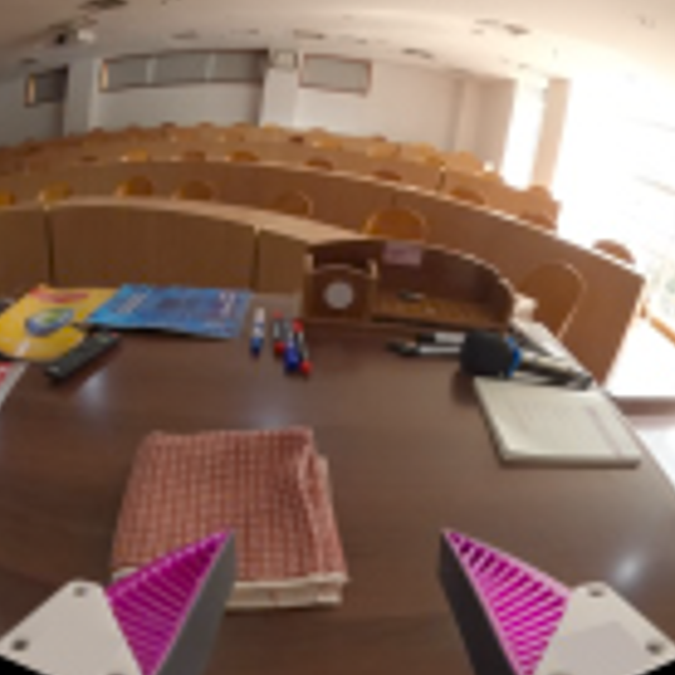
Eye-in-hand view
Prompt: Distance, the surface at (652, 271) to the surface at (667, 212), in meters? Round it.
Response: ~0.77 m

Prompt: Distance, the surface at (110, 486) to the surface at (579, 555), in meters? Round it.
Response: ~0.51 m

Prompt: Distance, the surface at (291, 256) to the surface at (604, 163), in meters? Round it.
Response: ~4.98 m

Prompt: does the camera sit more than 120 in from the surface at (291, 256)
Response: no

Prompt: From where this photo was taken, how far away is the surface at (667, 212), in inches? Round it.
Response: About 145 in.

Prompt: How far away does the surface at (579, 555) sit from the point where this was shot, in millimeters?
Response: About 365 mm.

